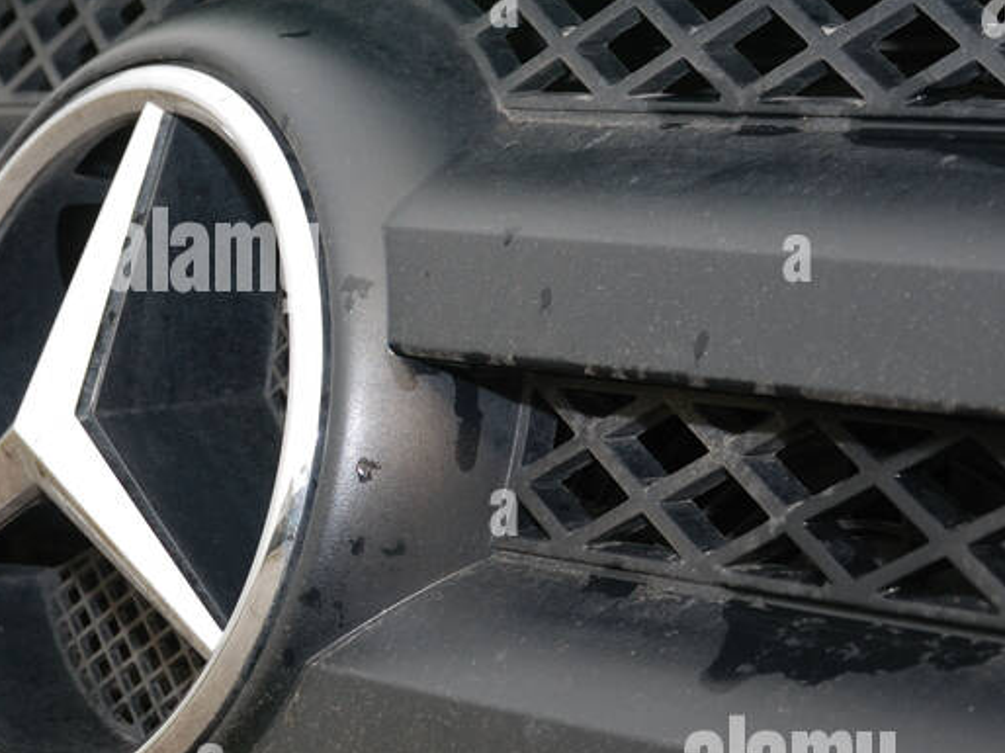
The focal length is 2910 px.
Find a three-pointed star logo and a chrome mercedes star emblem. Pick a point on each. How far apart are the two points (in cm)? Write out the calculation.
Three-pointed star logo: pixel (67, 439), depth ~ 76.4 cm
Chrome mercedes star emblem: pixel (108, 446), depth ~ 75.9 cm
Difference in the image plane ~ 1.1 cm
Depth difference = 76.4 - 75.9 = 0.5 cm
Distance = sqrt(difference in the image plane**2 + depth difference**2) = sqrt(1.1**2 + 0.5**2) = 1.2 cm
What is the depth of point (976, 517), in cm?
64.2
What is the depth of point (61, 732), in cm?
80.3
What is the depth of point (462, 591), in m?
0.71
